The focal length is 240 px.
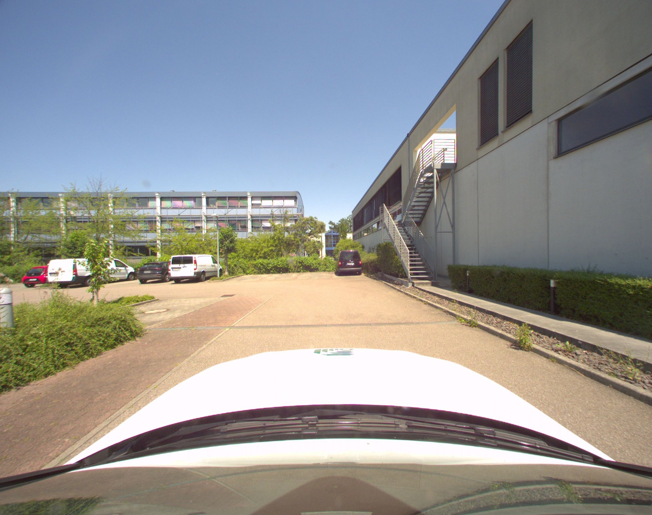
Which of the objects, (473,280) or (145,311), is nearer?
(145,311)

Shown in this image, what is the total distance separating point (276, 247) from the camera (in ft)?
75.5

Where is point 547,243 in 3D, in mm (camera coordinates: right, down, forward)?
(5796, -322, 6505)

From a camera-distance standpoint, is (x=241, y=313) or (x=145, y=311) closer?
(x=145, y=311)

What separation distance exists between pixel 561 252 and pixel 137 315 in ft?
32.2

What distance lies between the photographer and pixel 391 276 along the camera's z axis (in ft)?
43.4

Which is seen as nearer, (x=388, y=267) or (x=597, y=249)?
(x=597, y=249)

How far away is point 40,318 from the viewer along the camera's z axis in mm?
4014

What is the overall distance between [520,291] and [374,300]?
4052 millimetres

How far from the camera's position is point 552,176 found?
6335 mm

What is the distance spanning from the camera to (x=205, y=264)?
17344mm

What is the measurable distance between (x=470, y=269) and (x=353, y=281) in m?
7.26

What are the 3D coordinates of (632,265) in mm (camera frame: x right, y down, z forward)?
(5878, 183, 4758)

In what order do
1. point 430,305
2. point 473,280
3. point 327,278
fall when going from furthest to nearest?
point 327,278
point 473,280
point 430,305

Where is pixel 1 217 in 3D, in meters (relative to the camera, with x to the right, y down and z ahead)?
(-37.35, -4.34, 27.69)

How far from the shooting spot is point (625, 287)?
3858mm

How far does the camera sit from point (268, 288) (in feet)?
42.1

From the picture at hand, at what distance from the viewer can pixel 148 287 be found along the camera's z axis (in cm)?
1513

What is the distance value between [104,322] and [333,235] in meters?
65.1

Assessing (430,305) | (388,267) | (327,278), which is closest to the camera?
(430,305)

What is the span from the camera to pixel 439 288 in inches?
363

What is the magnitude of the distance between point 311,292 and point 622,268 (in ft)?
29.4

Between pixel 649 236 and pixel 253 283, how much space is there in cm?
1536
